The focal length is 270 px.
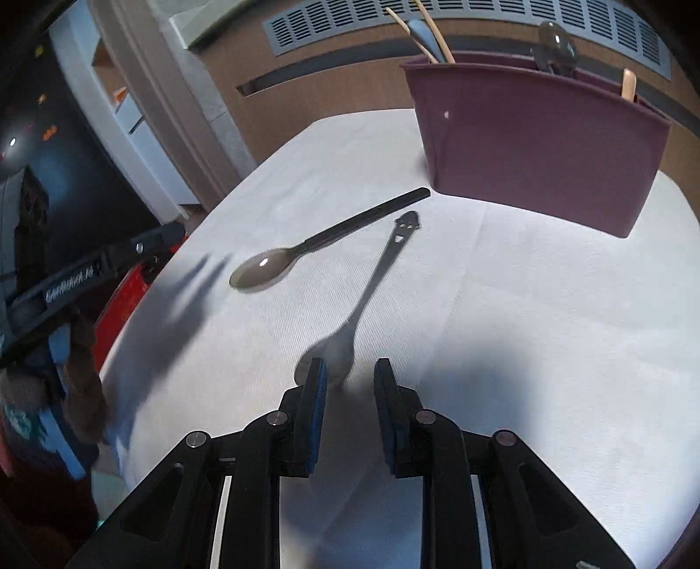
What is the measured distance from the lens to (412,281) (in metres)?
0.154

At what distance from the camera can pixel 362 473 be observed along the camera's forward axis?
0.337 ft

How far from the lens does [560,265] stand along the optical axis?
127 mm

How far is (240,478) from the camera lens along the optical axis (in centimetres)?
5.1

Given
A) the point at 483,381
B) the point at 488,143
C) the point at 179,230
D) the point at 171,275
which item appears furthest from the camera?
the point at 171,275

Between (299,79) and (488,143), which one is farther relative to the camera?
(299,79)

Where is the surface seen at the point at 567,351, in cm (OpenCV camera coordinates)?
(11.1, 2.8, 10.1)

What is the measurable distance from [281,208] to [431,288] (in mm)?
167

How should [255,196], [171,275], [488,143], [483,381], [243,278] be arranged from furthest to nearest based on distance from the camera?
[255,196] > [171,275] > [243,278] > [488,143] > [483,381]

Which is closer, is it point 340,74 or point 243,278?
point 243,278

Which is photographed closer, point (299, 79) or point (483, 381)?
point (483, 381)

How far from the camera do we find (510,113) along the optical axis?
4.28 inches

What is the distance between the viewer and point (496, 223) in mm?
160

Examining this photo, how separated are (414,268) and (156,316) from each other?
0.238m

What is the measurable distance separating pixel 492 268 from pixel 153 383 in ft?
0.852

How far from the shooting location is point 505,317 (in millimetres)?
123

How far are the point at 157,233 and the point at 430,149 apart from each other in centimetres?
19.9

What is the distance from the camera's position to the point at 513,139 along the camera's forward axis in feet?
0.403

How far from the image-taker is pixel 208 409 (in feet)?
0.467

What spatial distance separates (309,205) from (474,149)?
0.485 ft

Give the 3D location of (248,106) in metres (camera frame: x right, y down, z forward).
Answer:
(-0.208, -0.398, 0.430)

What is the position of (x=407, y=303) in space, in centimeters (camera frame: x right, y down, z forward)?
(3.2, 0.3, 14.7)

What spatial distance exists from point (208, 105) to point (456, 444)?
65.9 centimetres
